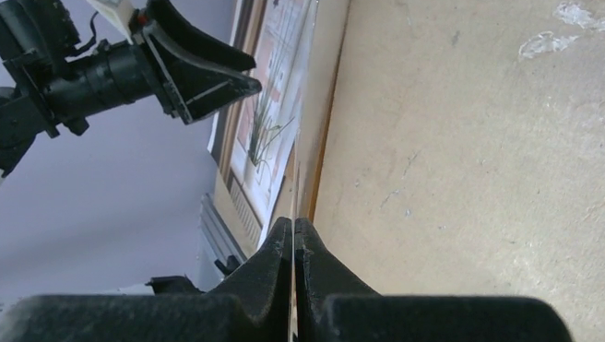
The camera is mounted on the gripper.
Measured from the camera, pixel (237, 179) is 26.4 in away.
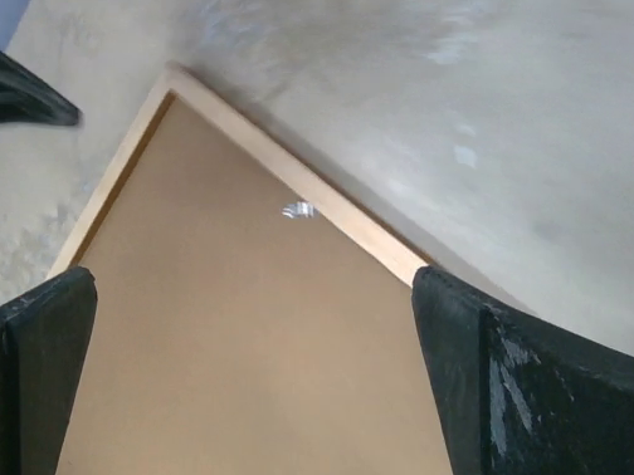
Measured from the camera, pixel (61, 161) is 16.9 in away.
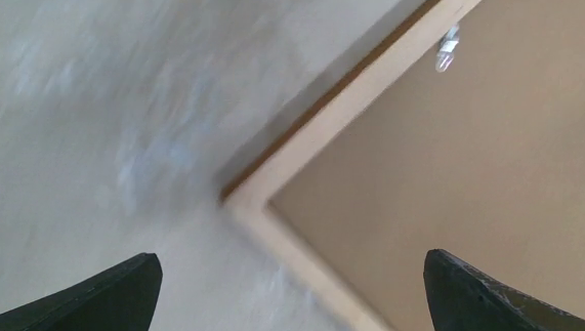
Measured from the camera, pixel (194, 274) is 9.6 in away.
